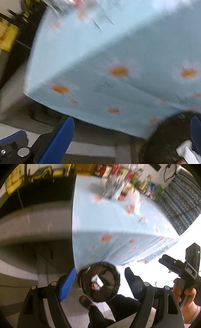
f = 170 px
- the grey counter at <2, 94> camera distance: 0.500 m
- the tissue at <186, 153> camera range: 0.415 m
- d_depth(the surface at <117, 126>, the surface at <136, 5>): 0.283 m
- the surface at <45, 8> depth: 0.585 m
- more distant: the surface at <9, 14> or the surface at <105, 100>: the surface at <9, 14>
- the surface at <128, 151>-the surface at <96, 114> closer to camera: the surface at <96, 114>
